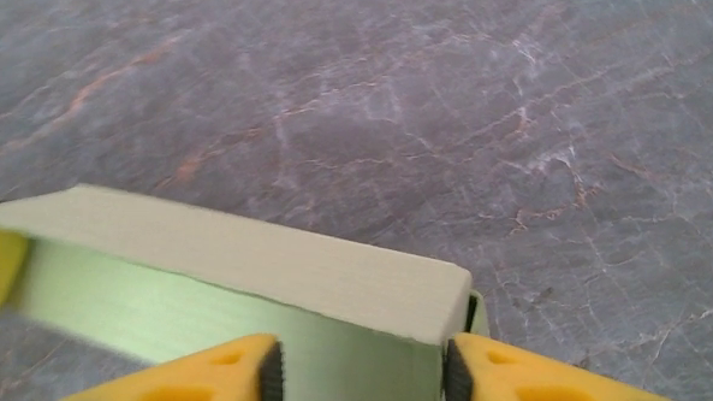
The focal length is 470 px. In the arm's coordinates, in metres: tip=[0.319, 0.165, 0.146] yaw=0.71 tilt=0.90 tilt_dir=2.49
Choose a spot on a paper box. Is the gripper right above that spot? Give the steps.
Paper box: pixel (156, 278)
Spot straight below the gripper: (378, 358)
Error right in the picture ≈ -0.063 m
Error up in the picture ≈ 0.021 m
Picture right, in the arm's axes = (cos(yaw), sin(yaw)) = (cos(0.71), sin(0.71)) = (0.758, 0.652)
Picture up, in the arm's axes = (-sin(yaw), cos(yaw)) = (-0.652, 0.758)
Move = error right * picture right + error up * picture up = -0.063 * (0.758, 0.652) + 0.021 * (-0.652, 0.758) = (-0.061, -0.025) m
New position = tip + move = (0.319, 0.165) + (-0.061, -0.025) = (0.258, 0.140) m
Distance to move = sqrt((-0.061)^2 + (-0.025)^2) = 0.066 m
Lined up (within 0.02 m)? 0.066 >= 0.02, so no
